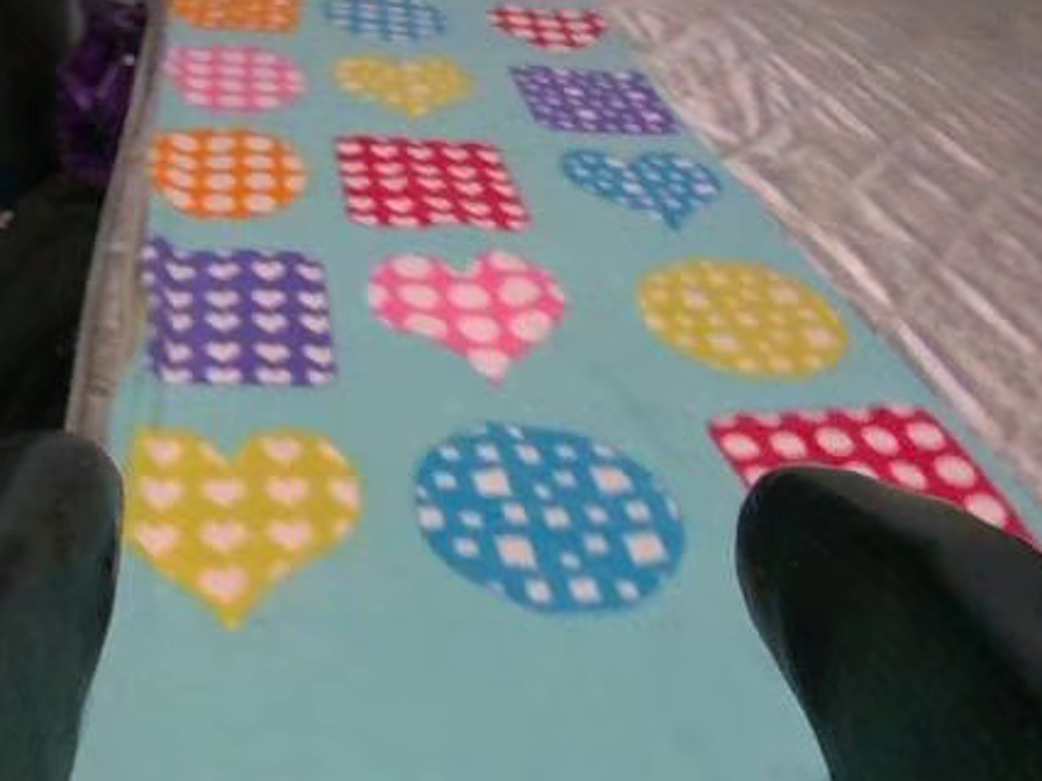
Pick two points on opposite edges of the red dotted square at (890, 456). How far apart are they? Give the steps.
Real size ~ 14.8 cm
Edges: (714, 421), (987, 476)
Size in the image = sqrt((987 - 714)**2 + (476 - 421)**2) = 278 px
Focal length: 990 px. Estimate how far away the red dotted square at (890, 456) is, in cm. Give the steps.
Distance from the camera = focal length * real size / size in the image = 990 * 14.8 / 278 = 52.7 cm
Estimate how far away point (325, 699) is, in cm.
39.7
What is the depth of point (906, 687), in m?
0.075
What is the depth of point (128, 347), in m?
0.564
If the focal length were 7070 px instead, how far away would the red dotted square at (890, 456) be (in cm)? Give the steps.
Distance from the camera = focal length * real size / size in the image = 7070 * 14.8 / 278 = 376.4 cm
